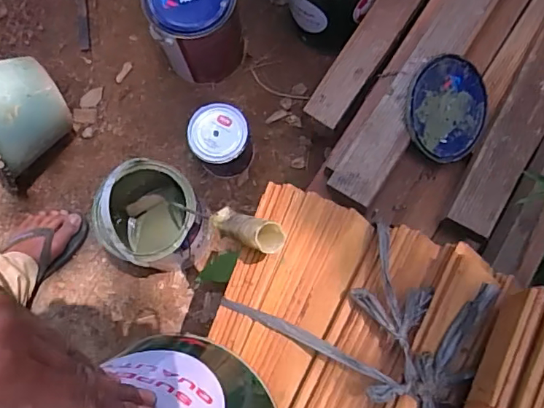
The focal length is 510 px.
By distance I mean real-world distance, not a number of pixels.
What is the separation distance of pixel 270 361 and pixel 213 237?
488 mm

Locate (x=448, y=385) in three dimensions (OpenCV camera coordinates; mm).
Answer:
(164, 169, 480)

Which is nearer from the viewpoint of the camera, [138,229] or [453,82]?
[453,82]

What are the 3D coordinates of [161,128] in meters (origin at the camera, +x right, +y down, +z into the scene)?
(-0.226, -0.154, 1.049)

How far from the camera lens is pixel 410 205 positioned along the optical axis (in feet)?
2.695

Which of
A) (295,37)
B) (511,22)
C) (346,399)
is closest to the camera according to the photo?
(346,399)

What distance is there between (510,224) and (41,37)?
1003 mm

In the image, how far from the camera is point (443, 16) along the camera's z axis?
843 millimetres

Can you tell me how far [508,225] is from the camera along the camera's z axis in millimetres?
824

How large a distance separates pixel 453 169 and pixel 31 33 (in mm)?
910

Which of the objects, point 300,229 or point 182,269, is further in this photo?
point 182,269

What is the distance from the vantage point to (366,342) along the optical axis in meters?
0.532

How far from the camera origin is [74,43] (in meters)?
1.103

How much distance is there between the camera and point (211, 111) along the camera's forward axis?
3.037ft

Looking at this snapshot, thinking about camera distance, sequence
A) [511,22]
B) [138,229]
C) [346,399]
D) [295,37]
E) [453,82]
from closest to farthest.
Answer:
[346,399], [453,82], [511,22], [138,229], [295,37]

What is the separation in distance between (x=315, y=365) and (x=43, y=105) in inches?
26.57

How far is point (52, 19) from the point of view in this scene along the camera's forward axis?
1.107m

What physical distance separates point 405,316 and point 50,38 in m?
0.974

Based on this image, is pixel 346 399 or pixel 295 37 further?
pixel 295 37

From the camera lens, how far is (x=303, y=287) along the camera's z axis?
0.540 m

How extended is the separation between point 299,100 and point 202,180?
0.258 m

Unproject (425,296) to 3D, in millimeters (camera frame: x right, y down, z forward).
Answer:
(154, 93, 516)

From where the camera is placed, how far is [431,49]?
80.9 centimetres
